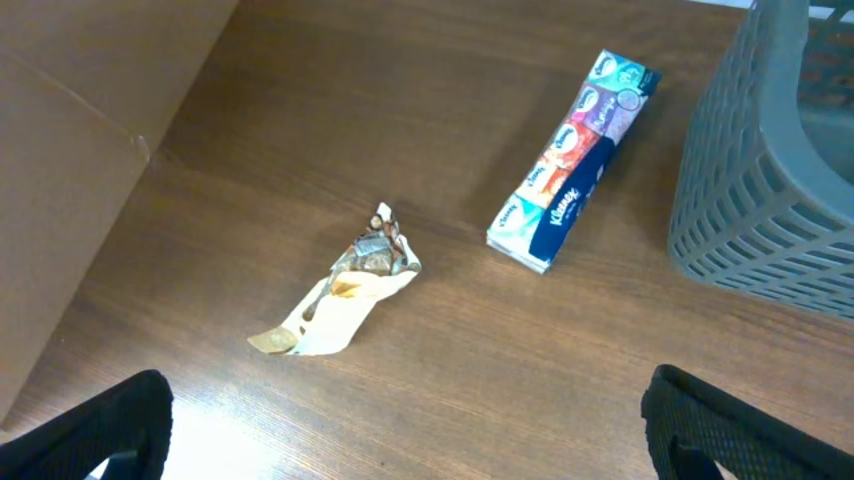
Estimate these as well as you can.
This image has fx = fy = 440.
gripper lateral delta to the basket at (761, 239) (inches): 8.9 to the right
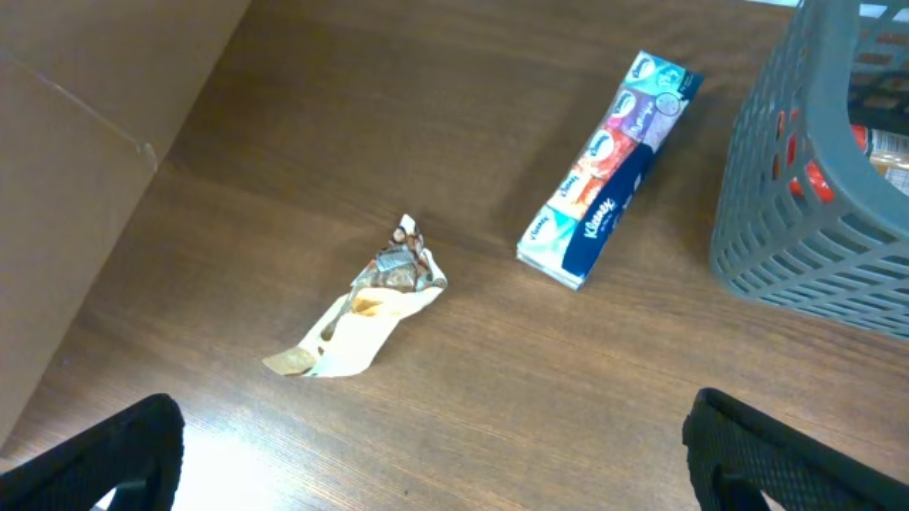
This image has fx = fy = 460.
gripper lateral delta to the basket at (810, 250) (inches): 8.9 to the right
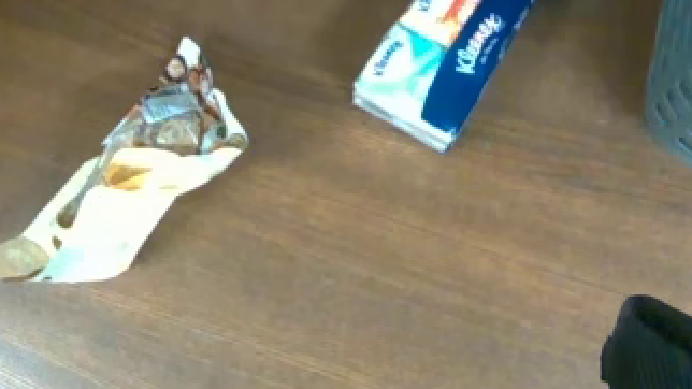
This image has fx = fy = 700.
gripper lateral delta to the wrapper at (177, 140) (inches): 2.0 to the left
